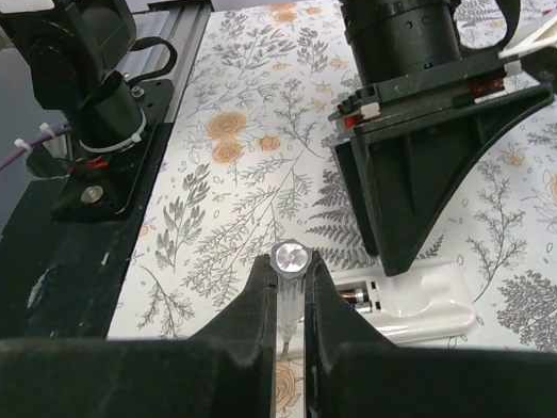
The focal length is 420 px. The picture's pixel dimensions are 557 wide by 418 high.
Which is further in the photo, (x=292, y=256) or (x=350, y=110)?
(x=350, y=110)

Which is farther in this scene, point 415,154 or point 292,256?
point 415,154

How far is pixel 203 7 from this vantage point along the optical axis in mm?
607

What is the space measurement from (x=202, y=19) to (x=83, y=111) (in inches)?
11.58

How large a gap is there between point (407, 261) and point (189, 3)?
547mm

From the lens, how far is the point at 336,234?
30.3cm

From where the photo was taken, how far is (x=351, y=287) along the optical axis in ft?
0.831

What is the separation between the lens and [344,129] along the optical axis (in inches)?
8.60

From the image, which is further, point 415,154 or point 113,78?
point 113,78

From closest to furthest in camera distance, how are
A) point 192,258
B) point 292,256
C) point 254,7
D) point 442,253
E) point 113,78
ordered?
point 292,256
point 442,253
point 192,258
point 113,78
point 254,7

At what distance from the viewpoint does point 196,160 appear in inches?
15.10

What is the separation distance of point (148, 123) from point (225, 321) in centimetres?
37.0

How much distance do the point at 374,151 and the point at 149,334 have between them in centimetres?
18.5

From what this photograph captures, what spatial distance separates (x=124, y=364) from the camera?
34 mm

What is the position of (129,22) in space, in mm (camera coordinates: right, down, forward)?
(-122, -152, 347)

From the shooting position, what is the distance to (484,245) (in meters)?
0.276

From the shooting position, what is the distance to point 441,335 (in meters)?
0.233

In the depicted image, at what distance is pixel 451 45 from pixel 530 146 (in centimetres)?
16.4

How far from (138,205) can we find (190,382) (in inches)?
13.67

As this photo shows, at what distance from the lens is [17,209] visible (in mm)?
382

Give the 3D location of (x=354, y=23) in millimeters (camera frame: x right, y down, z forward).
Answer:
(41, -100, 226)

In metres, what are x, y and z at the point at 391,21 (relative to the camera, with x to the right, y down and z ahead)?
(0.058, -0.096, 0.212)

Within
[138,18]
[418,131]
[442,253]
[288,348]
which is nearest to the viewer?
[418,131]
